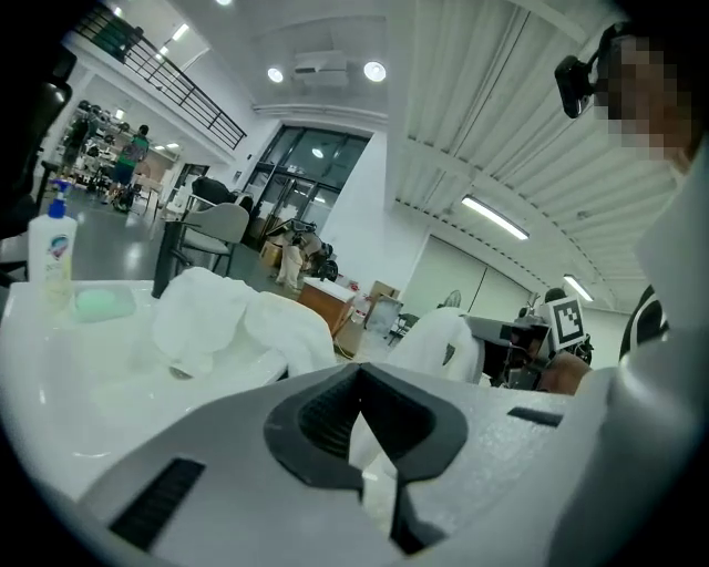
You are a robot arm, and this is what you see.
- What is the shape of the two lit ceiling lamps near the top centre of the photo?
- Round
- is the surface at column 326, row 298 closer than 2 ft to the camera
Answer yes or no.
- No
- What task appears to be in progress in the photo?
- White cloth appears to be being handled with grippers at a sink, possibly for washing.
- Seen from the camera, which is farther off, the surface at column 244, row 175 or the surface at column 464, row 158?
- The surface at column 244, row 175
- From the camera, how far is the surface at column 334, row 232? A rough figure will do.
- 13 ft
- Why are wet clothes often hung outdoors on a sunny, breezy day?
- The warmth and moving air help the water evaporate more quickly.
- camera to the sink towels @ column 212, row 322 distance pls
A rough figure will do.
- 1 ft
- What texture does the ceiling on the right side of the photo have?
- Ridged, with parallel lines
